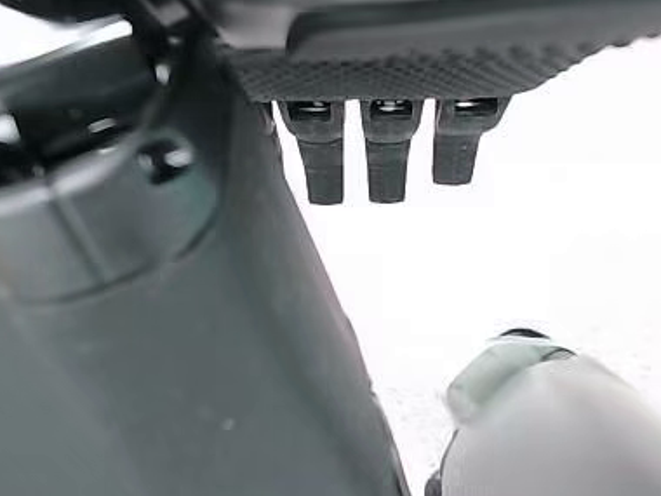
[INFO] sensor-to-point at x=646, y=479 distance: 7 in
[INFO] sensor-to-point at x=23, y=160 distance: 2 in
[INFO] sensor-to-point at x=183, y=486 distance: 3 in
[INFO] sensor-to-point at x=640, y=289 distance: 18 in
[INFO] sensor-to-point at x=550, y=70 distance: 3 in
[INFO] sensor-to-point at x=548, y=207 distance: 20 in
